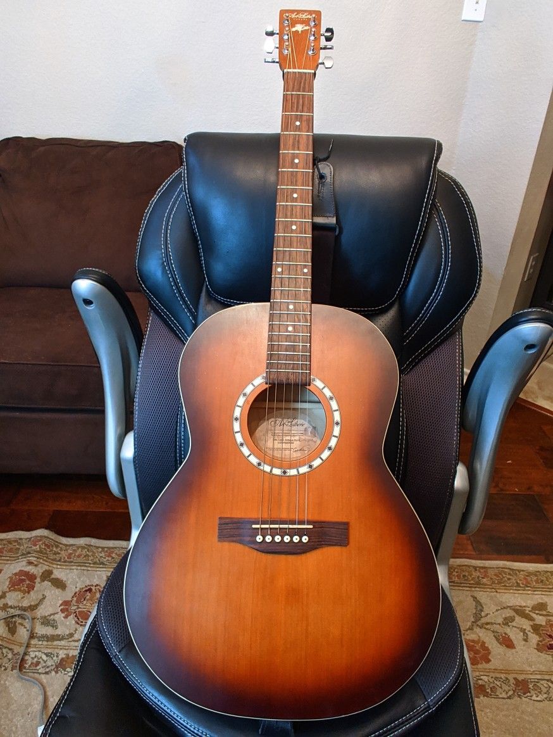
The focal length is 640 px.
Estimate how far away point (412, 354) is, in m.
1.09
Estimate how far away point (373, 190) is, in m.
1.01
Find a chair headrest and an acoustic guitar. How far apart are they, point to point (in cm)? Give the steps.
Chair headrest: pixel (361, 212), depth ≈ 101.7 cm
Acoustic guitar: pixel (284, 490), depth ≈ 90.9 cm
Offset across the image ≈ 43.6 cm
Depth offset = 101.7 − 90.9 = 10.8 cm
Total distance = √(offset across the image² + depth offset²) = √(43.6² + 10.8²) = 44.9 cm
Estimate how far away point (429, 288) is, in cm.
104.6
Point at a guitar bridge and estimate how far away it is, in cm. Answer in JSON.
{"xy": [282, 534], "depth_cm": 87.7}
